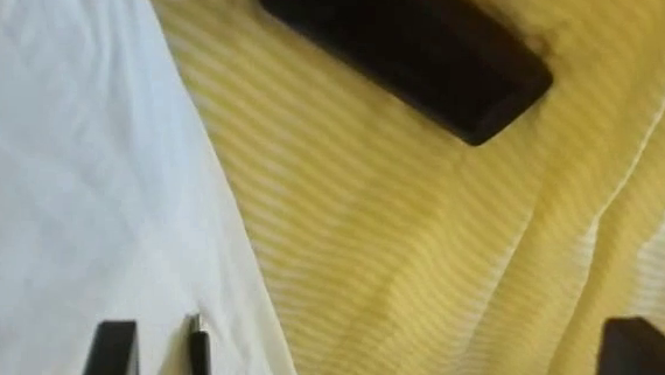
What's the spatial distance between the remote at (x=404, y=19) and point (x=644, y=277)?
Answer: approx 297 millimetres
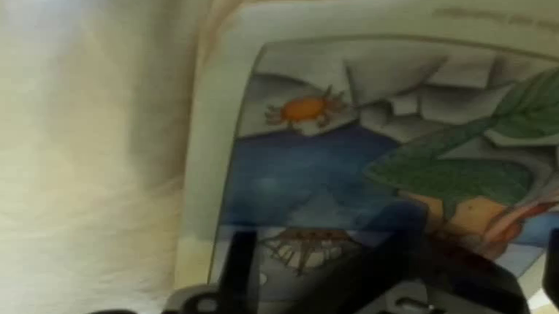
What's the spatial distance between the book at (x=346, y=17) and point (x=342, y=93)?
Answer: approx 18 millimetres
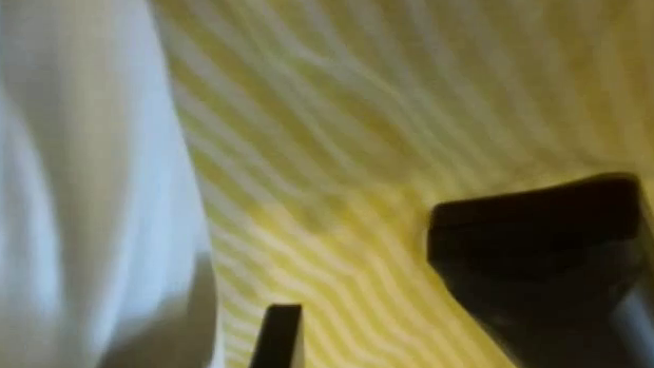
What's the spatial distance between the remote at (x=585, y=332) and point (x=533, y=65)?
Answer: approx 90 millimetres
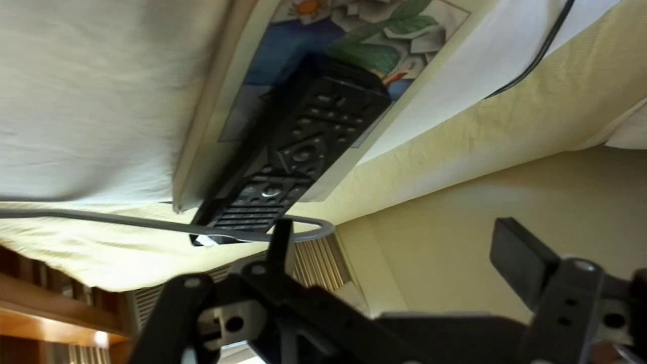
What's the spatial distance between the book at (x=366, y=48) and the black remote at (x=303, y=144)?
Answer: approx 57 millimetres
